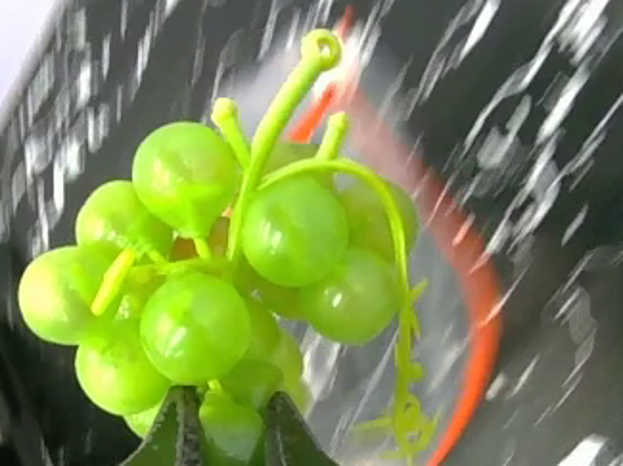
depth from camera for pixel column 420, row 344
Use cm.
~44.1 cm
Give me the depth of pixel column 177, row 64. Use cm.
~57.1 cm
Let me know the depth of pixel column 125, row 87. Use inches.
~23.3 in
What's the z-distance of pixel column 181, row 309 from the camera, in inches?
~5.1 in
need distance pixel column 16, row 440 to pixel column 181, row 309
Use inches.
~5.9 in
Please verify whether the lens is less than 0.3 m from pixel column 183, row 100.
no
